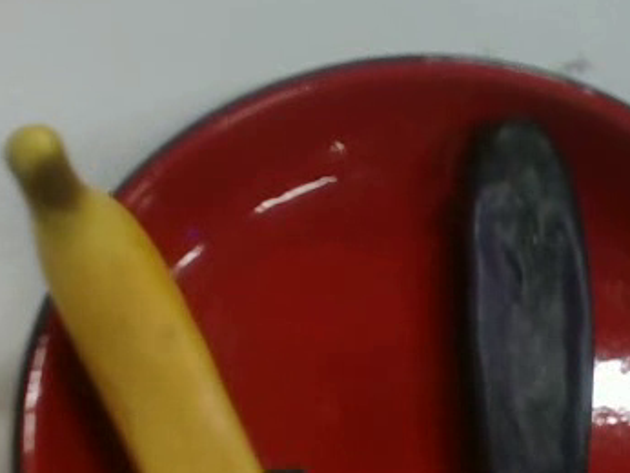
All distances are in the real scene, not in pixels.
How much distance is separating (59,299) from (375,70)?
13.2 centimetres

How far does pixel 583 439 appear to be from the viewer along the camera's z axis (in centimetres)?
32.8

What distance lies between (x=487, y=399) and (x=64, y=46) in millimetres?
225

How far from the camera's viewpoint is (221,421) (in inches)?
12.95

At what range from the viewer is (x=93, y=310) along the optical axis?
33.6 cm

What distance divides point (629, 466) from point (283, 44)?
20.8cm

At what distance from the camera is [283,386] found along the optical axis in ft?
1.20

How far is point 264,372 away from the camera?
0.37 metres

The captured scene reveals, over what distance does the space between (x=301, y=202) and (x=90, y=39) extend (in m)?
0.12

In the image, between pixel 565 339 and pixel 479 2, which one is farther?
pixel 479 2

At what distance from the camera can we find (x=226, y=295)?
0.38m

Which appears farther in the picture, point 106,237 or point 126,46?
point 126,46

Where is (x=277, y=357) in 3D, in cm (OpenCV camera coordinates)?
(-1.3, 4.1, 37.1)

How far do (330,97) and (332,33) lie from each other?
0.208 feet

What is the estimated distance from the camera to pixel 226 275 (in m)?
0.38

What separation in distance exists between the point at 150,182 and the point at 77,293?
2.07 inches

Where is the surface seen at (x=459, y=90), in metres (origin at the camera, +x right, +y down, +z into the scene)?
(0.050, -0.050, 0.380)

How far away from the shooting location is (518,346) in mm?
340

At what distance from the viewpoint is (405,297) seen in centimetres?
37.9

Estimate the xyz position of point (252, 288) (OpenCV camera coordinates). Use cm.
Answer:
(-2.2, 1.8, 38.1)
